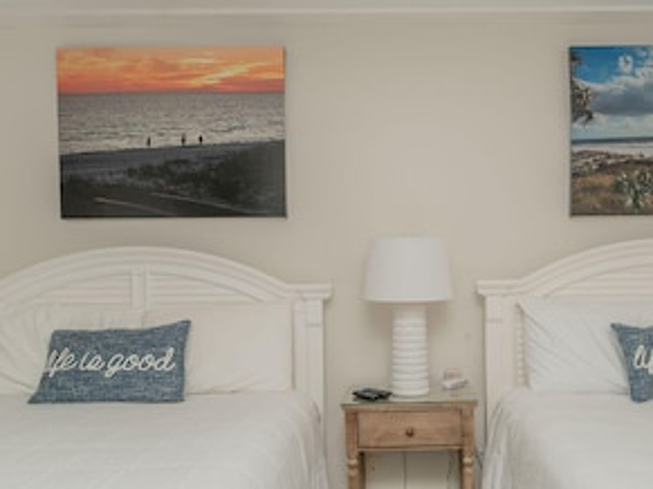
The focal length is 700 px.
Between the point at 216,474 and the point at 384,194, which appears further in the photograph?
the point at 384,194

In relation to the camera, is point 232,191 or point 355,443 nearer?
point 355,443

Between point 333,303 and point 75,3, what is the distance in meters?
1.51

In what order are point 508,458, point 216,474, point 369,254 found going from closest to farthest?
point 216,474
point 508,458
point 369,254

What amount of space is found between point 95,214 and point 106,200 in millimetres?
72

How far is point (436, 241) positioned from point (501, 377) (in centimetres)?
65

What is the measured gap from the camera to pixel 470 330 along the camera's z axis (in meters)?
2.88

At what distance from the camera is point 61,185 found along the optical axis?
3.08 meters

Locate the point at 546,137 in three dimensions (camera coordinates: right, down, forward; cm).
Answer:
(93, -44, 290)

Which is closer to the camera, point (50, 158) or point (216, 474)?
point (216, 474)

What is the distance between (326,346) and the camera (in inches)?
116

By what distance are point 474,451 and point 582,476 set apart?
122 cm

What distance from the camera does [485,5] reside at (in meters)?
2.75

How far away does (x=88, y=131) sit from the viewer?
308 cm

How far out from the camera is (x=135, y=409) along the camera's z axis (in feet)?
7.64

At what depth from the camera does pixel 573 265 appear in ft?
9.08

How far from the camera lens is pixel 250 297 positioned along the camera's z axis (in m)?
2.90

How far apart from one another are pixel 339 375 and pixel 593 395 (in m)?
1.06

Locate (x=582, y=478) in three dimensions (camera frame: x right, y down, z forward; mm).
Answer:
(584, 535, 1502)

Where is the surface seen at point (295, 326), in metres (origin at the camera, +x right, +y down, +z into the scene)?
(-0.12, 0.34, 2.87)

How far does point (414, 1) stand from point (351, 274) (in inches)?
43.2

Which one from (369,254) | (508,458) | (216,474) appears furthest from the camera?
(369,254)

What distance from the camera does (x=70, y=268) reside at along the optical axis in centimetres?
299
